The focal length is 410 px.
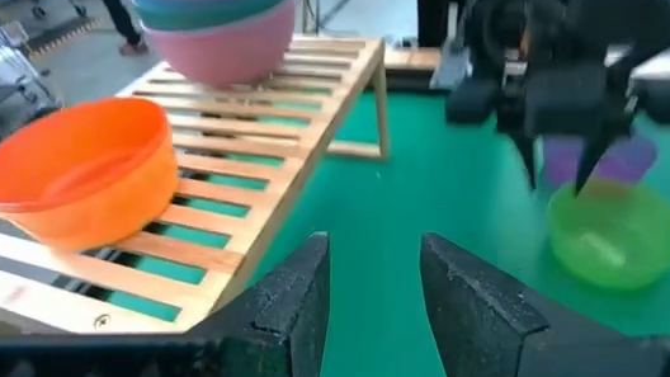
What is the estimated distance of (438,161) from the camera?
0.552 m

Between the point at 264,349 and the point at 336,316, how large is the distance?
366mm

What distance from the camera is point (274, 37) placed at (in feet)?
1.234

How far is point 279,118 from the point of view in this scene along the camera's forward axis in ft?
1.189

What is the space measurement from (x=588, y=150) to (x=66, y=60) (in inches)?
159.48

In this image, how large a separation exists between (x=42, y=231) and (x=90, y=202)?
38 mm

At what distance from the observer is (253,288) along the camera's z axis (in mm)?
73

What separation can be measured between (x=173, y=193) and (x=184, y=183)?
0.056 ft

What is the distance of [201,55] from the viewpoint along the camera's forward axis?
358mm

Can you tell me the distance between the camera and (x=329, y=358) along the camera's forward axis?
0.370 metres

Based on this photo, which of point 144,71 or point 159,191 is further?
point 144,71

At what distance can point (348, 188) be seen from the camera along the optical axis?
21.05 inches

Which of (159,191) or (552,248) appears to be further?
(552,248)

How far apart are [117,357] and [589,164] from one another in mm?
391

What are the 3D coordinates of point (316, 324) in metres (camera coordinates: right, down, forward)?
(-0.004, 0.027, 0.083)

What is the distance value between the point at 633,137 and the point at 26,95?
11.400 ft

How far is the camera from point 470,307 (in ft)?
0.244

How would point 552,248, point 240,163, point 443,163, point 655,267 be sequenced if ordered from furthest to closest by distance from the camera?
point 443,163 > point 552,248 > point 655,267 > point 240,163

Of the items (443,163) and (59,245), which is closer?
(59,245)

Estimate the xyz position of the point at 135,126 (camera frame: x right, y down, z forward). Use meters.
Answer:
(-0.152, -0.047, 0.311)

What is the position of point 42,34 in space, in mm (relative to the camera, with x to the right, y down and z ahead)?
(-2773, -1455, 3841)

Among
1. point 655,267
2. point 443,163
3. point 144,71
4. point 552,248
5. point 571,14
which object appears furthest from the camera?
point 144,71

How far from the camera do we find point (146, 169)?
0.253 m
